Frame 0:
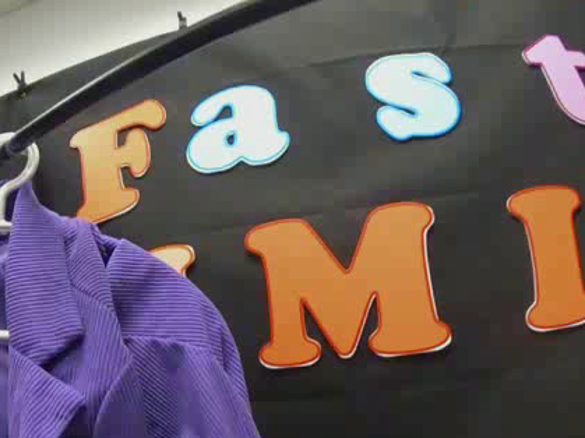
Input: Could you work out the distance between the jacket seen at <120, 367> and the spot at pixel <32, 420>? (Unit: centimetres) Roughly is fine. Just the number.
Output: 7
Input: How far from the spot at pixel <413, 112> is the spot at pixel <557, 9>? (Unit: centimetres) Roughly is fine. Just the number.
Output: 65
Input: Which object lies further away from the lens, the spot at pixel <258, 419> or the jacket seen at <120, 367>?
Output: spot at pixel <258, 419>
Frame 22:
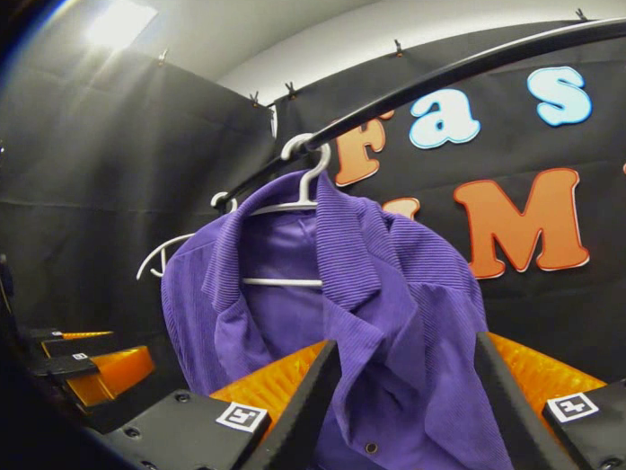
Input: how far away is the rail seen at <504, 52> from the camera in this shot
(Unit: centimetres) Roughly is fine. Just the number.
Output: 13
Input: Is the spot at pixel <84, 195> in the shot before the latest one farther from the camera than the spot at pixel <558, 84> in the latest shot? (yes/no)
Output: Yes
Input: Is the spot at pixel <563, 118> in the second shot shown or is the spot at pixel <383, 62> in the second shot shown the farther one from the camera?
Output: spot at pixel <383, 62> in the second shot shown
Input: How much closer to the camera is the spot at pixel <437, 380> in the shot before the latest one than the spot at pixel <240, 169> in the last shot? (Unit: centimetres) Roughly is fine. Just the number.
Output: 39
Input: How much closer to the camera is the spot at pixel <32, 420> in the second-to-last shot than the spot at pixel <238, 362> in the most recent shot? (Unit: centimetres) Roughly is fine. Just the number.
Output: 7
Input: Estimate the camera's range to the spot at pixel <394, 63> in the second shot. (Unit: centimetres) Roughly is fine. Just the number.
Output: 99
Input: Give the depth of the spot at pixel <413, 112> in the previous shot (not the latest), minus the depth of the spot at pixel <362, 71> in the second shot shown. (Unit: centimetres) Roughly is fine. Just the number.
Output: -17
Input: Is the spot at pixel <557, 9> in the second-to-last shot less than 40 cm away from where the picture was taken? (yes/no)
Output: No
